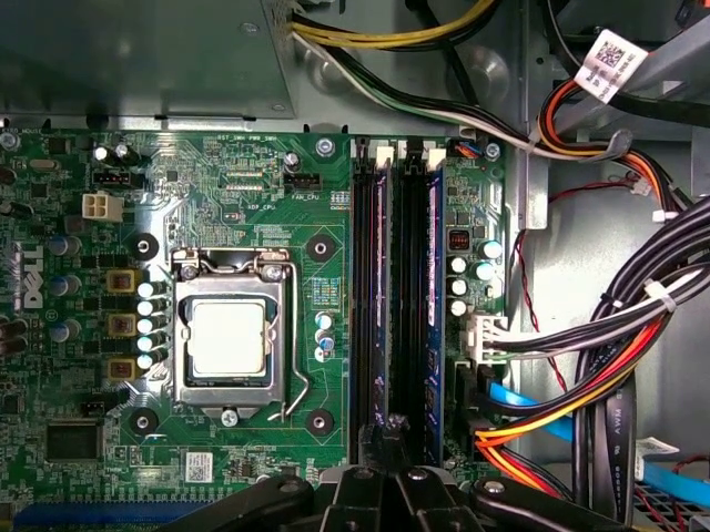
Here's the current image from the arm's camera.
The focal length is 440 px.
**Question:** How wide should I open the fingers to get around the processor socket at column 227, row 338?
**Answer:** 0.031 metres

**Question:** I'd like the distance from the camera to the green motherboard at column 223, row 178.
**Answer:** 0.188 metres

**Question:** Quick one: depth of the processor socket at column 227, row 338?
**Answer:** 0.183 metres

